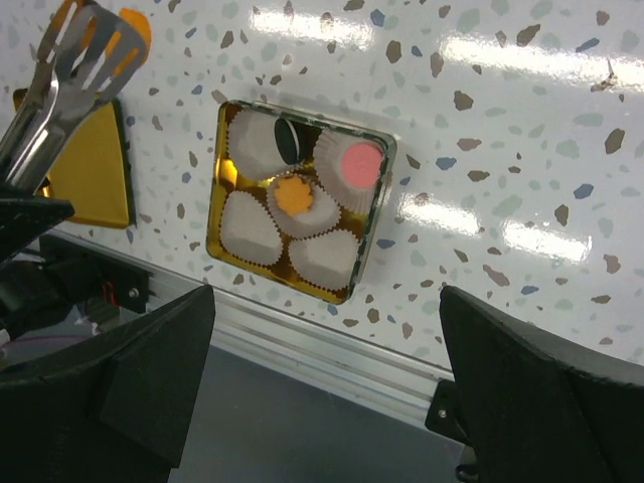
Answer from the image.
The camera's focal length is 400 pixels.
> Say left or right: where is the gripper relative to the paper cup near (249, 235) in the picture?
right
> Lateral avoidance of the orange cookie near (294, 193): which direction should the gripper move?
right
